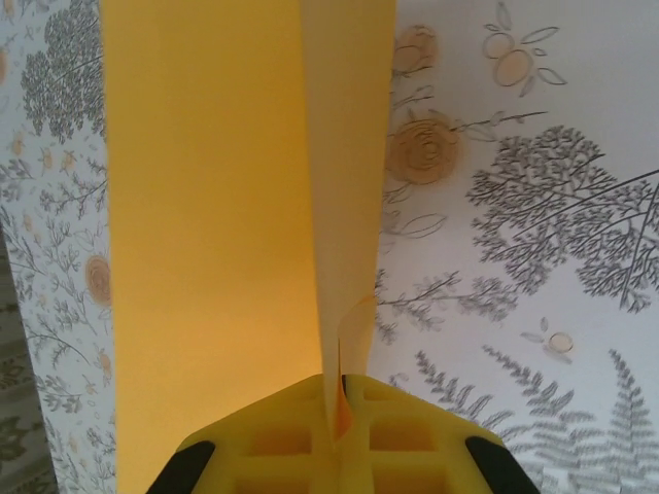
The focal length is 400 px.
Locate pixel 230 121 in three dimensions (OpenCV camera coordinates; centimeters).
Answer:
(-5.1, -6.3, 19.9)

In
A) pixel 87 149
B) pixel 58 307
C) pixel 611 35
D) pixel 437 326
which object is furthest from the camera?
pixel 58 307

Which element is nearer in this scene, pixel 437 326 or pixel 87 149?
pixel 437 326

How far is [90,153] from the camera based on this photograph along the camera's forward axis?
0.916 feet

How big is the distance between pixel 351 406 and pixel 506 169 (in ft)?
0.373

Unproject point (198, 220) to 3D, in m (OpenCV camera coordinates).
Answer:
(-0.072, -0.014, 0.215)

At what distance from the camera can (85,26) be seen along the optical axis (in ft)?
0.851

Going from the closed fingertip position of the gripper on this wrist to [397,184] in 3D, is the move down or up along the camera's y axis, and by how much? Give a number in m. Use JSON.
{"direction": "up", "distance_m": 0.061}

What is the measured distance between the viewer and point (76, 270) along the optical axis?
31.2 centimetres

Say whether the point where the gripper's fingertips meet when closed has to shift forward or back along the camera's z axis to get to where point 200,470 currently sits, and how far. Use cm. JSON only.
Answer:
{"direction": "back", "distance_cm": 3.8}

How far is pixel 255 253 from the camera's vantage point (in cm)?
20.1

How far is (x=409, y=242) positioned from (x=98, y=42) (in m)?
0.240

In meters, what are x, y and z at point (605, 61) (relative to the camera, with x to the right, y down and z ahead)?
(0.089, -0.061, 0.130)

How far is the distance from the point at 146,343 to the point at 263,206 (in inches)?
4.96

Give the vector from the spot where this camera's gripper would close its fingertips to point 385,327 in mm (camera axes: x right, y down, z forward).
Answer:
(22, 3, 91)

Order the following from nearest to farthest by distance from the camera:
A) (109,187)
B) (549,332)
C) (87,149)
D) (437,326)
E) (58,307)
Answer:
(549,332) < (437,326) < (109,187) < (87,149) < (58,307)

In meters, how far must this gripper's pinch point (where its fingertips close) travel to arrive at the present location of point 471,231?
0.094

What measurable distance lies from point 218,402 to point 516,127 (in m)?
0.204

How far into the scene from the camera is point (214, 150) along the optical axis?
205mm

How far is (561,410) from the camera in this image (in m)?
0.153

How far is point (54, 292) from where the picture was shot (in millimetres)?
335

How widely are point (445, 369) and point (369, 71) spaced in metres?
0.129

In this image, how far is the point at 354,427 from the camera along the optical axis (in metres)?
0.066

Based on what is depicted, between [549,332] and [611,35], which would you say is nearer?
[611,35]

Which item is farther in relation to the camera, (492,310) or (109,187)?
(109,187)

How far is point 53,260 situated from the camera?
0.328m

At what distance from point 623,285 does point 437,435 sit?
11.1 centimetres
